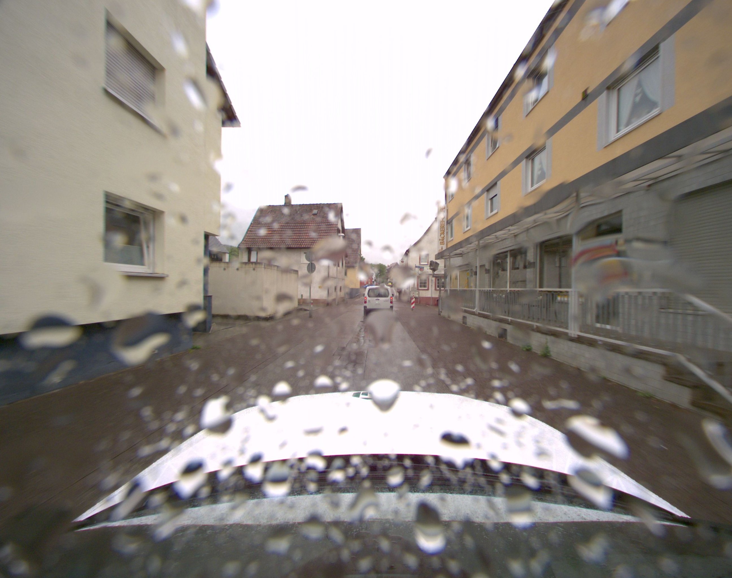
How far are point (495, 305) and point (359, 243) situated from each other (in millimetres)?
35080

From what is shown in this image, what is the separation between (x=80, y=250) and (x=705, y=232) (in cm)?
959

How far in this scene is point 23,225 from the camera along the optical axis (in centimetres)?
327

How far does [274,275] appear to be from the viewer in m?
13.9

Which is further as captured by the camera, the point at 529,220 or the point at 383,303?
the point at 383,303

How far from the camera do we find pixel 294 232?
25.5 m

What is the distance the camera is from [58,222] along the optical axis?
143 inches

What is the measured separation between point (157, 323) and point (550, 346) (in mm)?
8077

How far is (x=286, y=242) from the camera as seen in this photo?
80.8 ft

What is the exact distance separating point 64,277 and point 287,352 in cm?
405

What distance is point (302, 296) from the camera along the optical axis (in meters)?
24.5

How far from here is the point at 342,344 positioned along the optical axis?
25.2 feet

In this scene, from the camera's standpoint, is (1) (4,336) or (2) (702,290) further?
(2) (702,290)

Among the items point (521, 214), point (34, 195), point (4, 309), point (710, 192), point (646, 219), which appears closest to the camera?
point (4, 309)

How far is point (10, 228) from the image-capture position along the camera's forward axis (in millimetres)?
3148

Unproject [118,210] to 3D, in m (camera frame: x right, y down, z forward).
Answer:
(-4.52, -1.36, 4.90)

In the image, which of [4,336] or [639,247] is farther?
[639,247]

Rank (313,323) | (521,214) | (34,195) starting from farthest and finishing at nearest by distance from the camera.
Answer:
(313,323) > (521,214) > (34,195)

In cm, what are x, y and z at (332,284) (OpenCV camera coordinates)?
(-349, -26, 2458)

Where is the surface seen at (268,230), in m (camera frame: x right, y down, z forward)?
(-9.77, -5.39, 26.09)

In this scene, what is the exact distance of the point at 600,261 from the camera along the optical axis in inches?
259

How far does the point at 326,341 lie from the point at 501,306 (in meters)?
5.37

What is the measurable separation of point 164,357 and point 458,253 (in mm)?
12428
